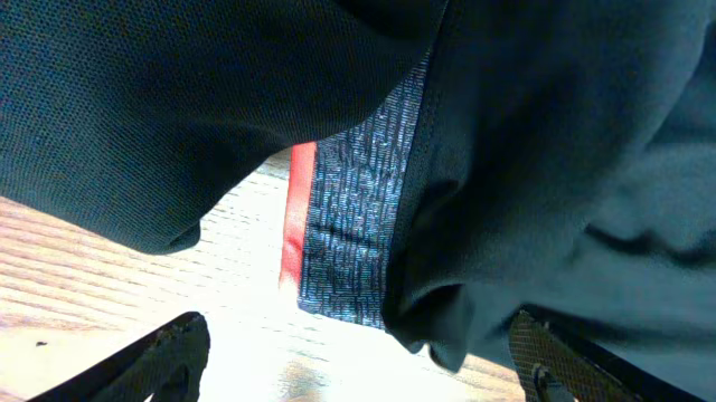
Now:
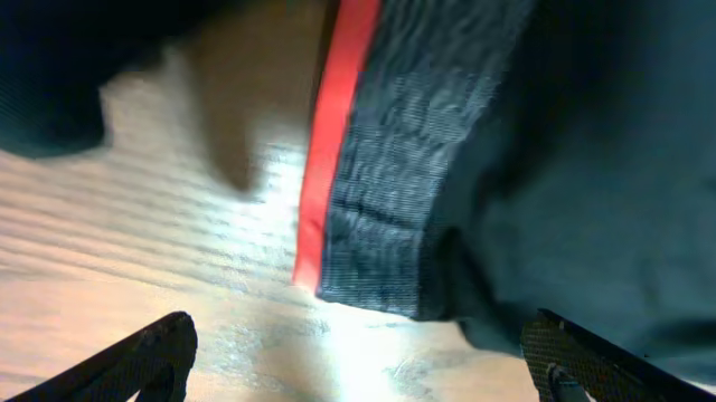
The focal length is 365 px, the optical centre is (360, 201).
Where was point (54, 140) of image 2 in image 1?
[172, 245]
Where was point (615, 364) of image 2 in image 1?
on the gripper
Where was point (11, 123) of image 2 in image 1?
[153, 238]
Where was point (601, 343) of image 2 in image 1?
on the gripper
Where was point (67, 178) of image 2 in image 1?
[153, 256]
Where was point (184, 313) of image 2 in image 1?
on the gripper
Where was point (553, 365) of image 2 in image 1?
on the gripper
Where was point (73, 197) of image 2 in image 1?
[154, 270]
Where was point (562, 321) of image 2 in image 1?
on the gripper
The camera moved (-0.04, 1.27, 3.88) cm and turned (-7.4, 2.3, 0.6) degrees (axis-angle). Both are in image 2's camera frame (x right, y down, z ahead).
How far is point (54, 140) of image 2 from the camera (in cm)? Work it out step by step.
In image 1: (172, 245)
Lens distortion: small
With the camera's turn undone = (172, 245) rotated by (7.4, -2.3, -0.6) degrees = (155, 200)
Shift in x = 155 - 54 = 101 px
Pixels from centre = 155 - 360 = -205 px
Depth = (focal length * move right - pixels from centre * move ahead) / shift = (365 * (-0.04) - (-205) * 3.88) / 101 = (-14.6 - (-795.4)) / 101 = 780.8 / 101 = 7.7 cm
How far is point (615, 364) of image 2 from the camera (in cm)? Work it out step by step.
In image 1: it moves with the camera, so can't triangulate
Depth by eye ~ 6.2 cm
